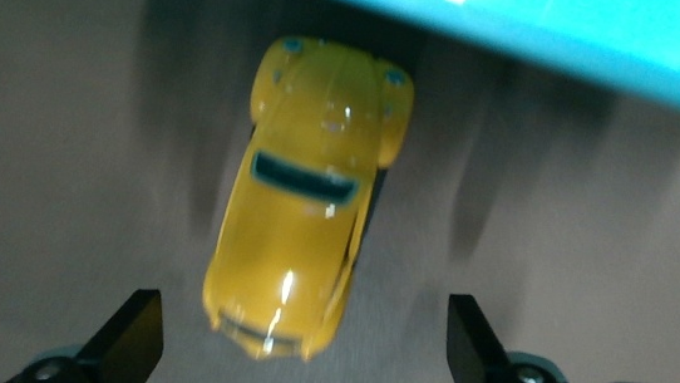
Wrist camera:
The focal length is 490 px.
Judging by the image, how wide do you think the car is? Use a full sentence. A grasp on the car requires a jaw opening of about 0.042m.
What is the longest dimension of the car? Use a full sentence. End to end, the car spans about 0.101m.
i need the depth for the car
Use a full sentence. The scene depth at the car is 0.139m.
